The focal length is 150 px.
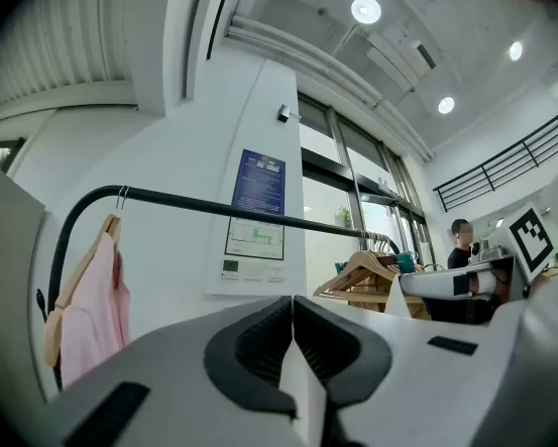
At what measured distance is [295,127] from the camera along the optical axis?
1.222 metres

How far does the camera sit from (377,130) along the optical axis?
2.874m

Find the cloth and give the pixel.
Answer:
(97, 309)

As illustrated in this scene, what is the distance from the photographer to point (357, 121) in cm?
274.4

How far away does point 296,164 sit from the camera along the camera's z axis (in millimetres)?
1048

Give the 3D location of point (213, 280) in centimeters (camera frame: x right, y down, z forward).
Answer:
(-28.6, 24.4, 61.6)

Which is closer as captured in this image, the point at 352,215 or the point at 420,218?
the point at 352,215

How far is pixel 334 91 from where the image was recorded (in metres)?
2.271

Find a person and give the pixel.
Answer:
(461,247)

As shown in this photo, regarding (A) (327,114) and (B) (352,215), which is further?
(A) (327,114)

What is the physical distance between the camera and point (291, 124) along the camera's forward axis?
1215 mm

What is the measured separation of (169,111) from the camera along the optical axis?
31.29 inches

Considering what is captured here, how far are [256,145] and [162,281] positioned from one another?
940 millimetres

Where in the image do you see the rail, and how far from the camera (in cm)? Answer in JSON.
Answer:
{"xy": [221, 209], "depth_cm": 30.1}

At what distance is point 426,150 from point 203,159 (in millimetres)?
5816

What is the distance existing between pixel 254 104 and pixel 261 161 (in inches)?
27.33

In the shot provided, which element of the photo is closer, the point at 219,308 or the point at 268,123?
the point at 219,308

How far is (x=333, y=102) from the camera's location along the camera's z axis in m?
2.430

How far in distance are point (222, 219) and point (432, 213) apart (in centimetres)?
441.2

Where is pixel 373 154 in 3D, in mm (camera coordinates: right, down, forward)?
(2155, -1591, 2939)
